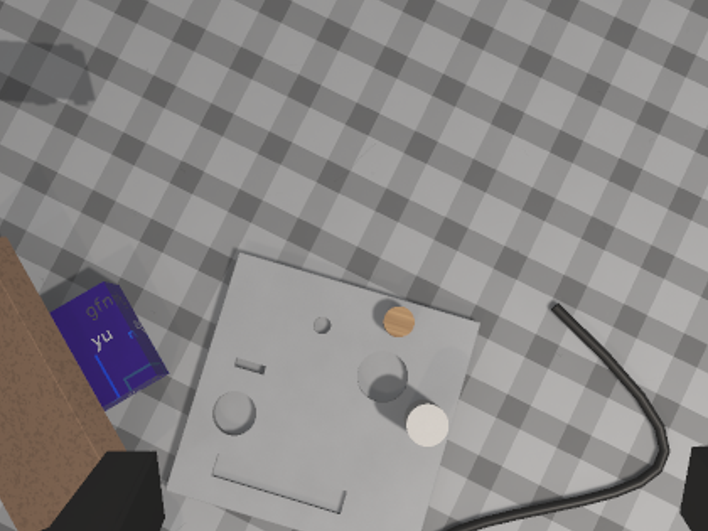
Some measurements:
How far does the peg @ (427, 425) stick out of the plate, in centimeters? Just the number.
4
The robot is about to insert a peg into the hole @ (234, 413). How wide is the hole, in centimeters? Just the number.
3
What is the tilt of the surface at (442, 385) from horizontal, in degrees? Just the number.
0
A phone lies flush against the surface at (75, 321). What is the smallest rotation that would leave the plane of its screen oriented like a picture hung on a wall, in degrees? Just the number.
90
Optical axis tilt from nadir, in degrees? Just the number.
6
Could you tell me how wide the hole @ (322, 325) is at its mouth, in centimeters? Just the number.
1
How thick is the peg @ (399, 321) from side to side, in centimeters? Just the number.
2
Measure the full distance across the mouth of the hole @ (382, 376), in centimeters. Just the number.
3
